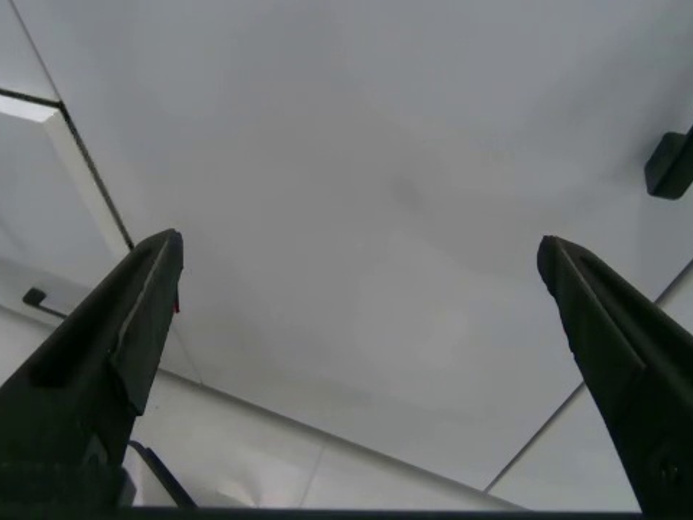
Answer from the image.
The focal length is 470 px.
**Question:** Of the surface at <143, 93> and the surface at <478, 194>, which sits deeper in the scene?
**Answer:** surface at <143, 93>

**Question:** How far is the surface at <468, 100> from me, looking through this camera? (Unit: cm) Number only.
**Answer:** 22.5

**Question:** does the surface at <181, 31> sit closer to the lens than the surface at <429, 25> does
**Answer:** Nope

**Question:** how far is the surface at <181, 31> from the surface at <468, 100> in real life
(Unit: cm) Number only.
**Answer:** 16.3

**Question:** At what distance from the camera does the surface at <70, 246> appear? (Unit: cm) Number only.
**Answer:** 48.2

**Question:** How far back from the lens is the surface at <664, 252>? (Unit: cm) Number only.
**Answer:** 23.5

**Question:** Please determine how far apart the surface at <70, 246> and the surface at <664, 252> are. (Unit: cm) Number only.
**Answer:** 51.1

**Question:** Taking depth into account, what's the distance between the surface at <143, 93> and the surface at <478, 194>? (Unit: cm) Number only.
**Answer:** 22.1

